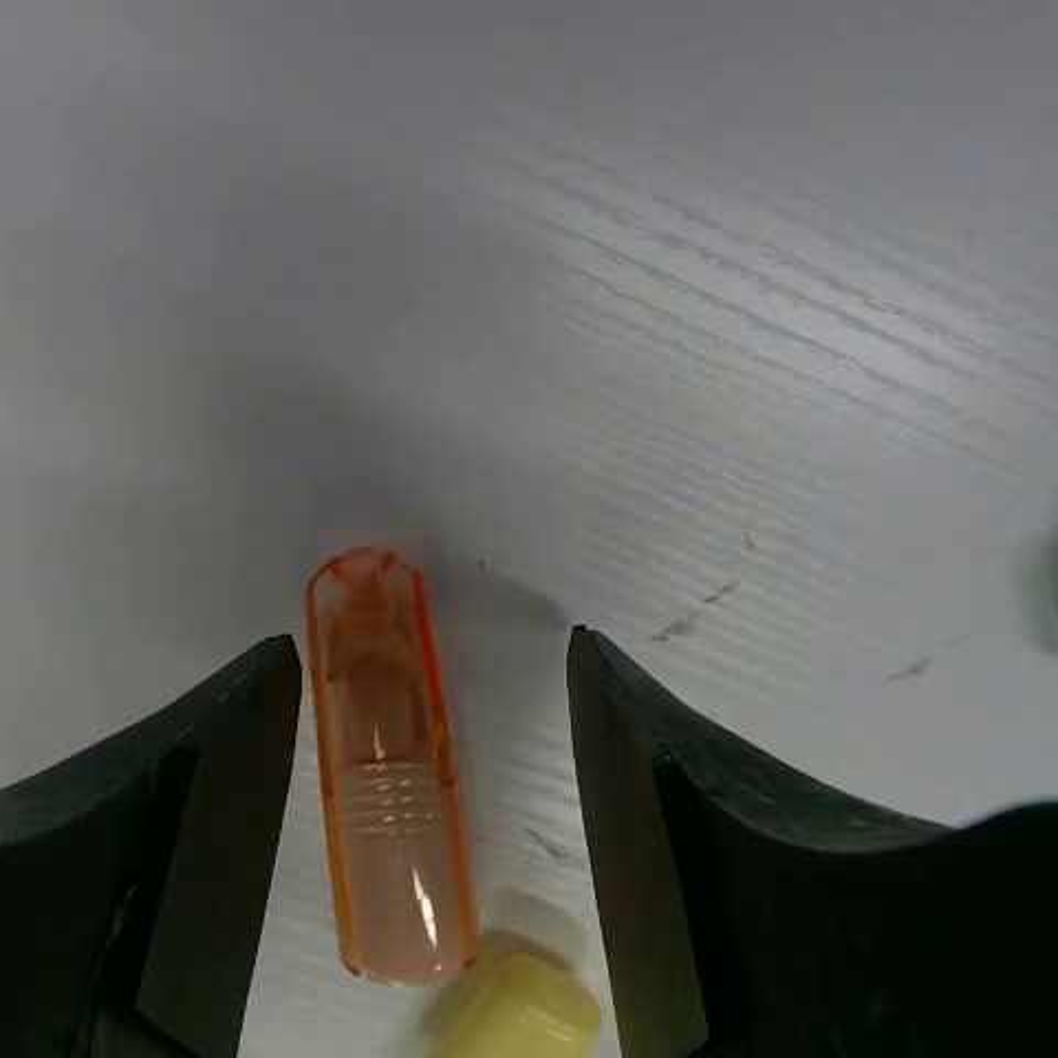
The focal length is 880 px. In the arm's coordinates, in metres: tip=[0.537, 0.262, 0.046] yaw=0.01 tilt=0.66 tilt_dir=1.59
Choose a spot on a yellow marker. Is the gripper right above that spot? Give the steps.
Yellow marker: pixel (530, 1012)
Where the gripper would land: (433, 639)
Offset right in the picture ≈ 0.017 m
Offset up in the picture ≈ -0.074 m
Picture right, in the arm's axes = (cos(yaw), sin(yaw)) = (cos(0.01), sin(0.01)) = (1.000, 0.010)
Picture up, in the arm's axes = (-sin(yaw), cos(yaw)) = (-0.010, 1.000)
Move = offset right * picture right + offset up * picture up = 0.017 * (1.000, 0.010) + (-0.074) * (-0.010, 1.000) = (0.018, -0.074) m
Target = tip + move = (0.537, 0.262) + (0.018, -0.074) = (0.555, 0.188) m
Distance to move = sqrt(0.018^2 + (-0.074)^2) = 0.076 m
Lined up (within 0.02 m)? 0.076 >= 0.02, so no
